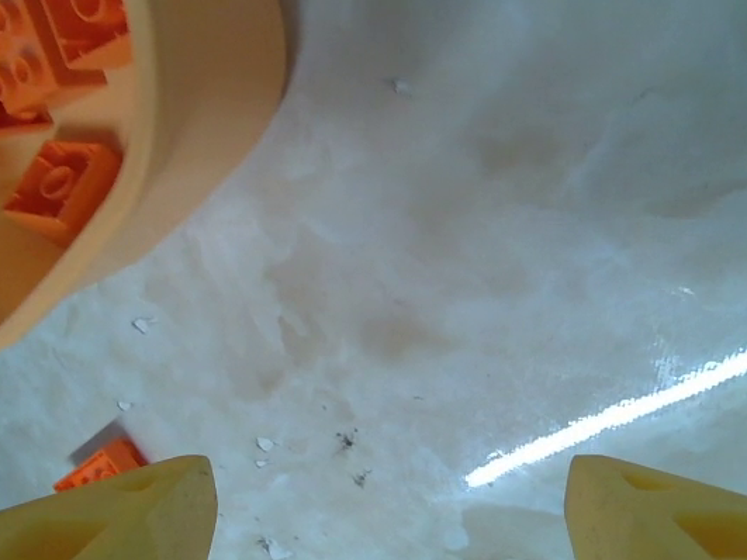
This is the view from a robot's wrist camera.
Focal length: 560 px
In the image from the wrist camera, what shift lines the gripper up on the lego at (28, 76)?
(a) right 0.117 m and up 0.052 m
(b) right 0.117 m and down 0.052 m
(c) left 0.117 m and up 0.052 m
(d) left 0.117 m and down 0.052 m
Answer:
c
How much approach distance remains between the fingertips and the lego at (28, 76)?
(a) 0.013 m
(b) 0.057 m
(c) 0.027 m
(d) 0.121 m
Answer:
d
